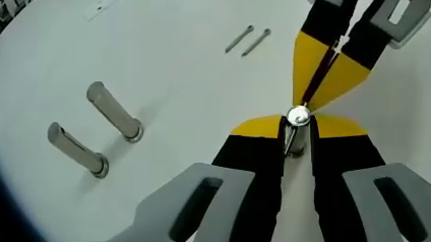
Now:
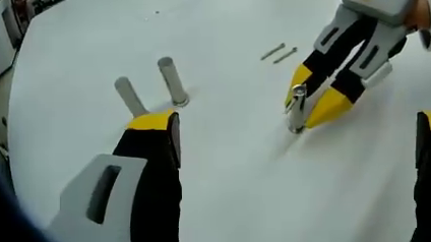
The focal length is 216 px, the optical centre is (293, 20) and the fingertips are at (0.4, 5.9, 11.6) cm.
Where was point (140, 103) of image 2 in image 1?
[84, 149]
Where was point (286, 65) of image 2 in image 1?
[258, 55]
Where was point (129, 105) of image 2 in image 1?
[73, 155]
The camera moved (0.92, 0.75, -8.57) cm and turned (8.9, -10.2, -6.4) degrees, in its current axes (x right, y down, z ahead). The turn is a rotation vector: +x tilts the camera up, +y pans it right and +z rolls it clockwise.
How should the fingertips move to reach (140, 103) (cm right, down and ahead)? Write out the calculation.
Match in image 1: (84, 149)
Lens distortion: too large to triangulate
Estimated depth ≈ 18.7 cm
Right of the camera ≈ -17.5 cm
Down from the camera ≈ 9.4 cm
Offset = (right, down, depth) - fingertips = (-17.5, 9.4, 18.7) - (0.4, 5.9, 11.6) = (-17.9, 3.5, 7.1) cm
Between the fingers? no
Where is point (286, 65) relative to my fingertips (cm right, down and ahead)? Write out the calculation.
Match in image 1: (258, 55)
Lens distortion: small
Corrected for the turn = (258, 55) rotated by (-8.9, 10.2, 6.4) degrees = (291, 88)
Disparity in y = 88 - 65 = 23 px
Pixels from centre = 88 - 20 = 68 px
Depth = (focal length × move down - pixels from centre × move ahead) / disparity = (216 × 0.75 - 68 × (-8.57)) / 23 = (162 - (-582.76)) / 23 = 744.76 / 23 = 32.4 cm
Right of the camera ≈ -1.2 cm
Down from the camera ≈ 6.8 cm
Offset = (right, down, depth) - fingertips = (-1.2, 6.8, 32.4) - (0.4, 5.9, 11.6) = (-1.6, 0.9, 20.8) cm
Between the fingers? no
